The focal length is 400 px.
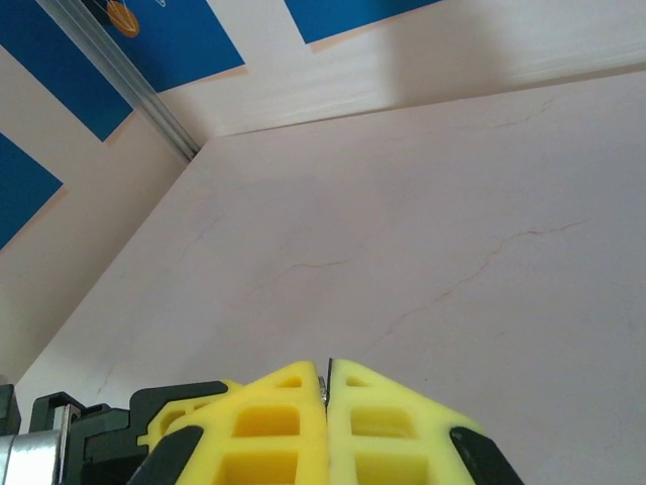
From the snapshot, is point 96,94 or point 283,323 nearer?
point 283,323

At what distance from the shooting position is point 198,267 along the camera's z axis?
568 millimetres

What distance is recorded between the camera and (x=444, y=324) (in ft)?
1.14

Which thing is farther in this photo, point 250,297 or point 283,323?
point 250,297

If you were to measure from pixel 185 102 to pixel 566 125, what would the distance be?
2.160 ft

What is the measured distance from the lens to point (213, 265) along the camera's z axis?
21.86 inches

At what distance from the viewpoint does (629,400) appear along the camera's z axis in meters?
0.26

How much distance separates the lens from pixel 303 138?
2.187 ft

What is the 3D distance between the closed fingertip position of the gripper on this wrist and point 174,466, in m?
0.04

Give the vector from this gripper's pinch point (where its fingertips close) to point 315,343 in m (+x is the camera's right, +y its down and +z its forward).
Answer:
(-0.007, 0.067, 0.302)

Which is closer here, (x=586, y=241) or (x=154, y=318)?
(x=586, y=241)

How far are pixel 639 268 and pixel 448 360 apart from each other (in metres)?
0.16

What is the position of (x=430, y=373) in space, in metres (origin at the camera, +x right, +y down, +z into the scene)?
(0.090, 0.107, 0.325)

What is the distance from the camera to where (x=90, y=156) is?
71.7 cm

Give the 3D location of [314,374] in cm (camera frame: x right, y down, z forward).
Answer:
(-0.1, 2.8, 8.4)

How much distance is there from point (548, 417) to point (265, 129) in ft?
2.11

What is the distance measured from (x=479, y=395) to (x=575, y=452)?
0.07 meters

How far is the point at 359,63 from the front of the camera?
56.7 centimetres

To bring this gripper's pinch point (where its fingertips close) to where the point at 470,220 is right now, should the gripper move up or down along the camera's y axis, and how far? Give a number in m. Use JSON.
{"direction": "up", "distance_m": 0.056}

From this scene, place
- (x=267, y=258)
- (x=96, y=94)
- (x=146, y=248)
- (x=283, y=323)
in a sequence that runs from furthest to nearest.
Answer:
1. (x=96, y=94)
2. (x=146, y=248)
3. (x=267, y=258)
4. (x=283, y=323)

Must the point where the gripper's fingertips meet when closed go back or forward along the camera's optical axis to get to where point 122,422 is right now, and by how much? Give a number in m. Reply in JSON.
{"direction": "forward", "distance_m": 0.059}

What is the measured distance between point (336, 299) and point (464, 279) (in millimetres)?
130

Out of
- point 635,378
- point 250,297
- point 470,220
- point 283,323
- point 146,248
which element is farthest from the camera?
point 146,248

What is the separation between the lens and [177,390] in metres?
0.17

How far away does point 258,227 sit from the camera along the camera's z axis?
56.2 centimetres

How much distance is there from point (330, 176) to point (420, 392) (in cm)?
33.1

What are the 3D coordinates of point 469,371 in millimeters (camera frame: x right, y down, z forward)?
(118, 102, 312)
